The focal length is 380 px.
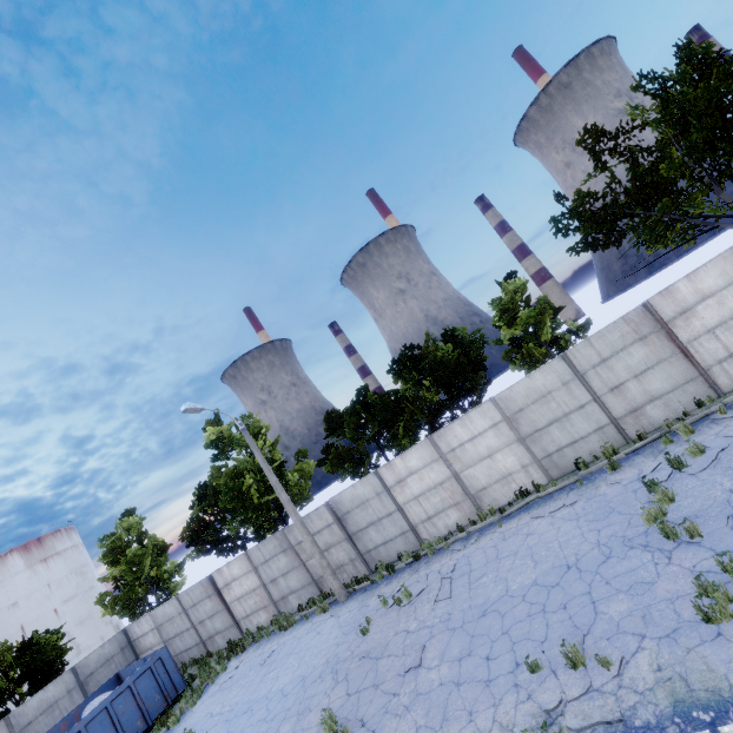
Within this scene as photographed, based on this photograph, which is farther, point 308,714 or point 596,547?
point 308,714

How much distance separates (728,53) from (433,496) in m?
122

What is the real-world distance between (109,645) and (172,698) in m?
8.12

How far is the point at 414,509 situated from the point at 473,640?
23.7 ft

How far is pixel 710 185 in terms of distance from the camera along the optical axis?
1356 centimetres

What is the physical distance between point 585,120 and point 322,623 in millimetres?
98099

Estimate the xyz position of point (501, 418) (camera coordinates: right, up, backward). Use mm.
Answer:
(5131, -2028, -14321)

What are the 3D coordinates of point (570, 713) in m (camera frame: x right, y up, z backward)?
(3.10, -5.26, -5.69)

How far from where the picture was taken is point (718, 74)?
13.6 metres

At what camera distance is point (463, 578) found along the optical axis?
11447 millimetres

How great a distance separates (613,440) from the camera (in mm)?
13047

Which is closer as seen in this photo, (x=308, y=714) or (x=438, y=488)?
(x=308, y=714)

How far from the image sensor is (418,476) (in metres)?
15.6

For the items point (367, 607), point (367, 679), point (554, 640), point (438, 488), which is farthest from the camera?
point (438, 488)

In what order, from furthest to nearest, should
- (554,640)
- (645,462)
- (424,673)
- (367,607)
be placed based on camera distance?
(367,607) → (645,462) → (424,673) → (554,640)

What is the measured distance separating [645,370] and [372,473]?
35.2 ft

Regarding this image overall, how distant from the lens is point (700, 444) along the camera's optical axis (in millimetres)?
9620

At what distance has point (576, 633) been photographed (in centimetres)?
691

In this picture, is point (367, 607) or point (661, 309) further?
point (367, 607)

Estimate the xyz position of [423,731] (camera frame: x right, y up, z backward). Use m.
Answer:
(1.09, -6.92, -7.10)

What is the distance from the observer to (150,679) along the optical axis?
16618 millimetres

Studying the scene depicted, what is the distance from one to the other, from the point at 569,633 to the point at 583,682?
1.03m

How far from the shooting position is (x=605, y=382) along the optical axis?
1295 centimetres
